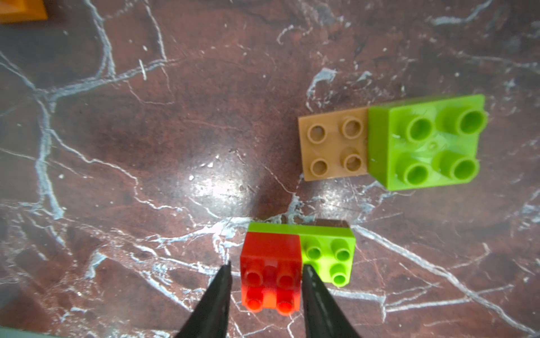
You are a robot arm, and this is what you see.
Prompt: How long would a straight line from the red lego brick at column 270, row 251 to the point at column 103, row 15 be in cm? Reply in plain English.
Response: Roughly 14 cm.

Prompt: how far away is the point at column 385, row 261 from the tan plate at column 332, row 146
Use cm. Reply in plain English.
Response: Roughly 8 cm.

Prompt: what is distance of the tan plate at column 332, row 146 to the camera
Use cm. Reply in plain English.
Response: Estimated at 9 cm.

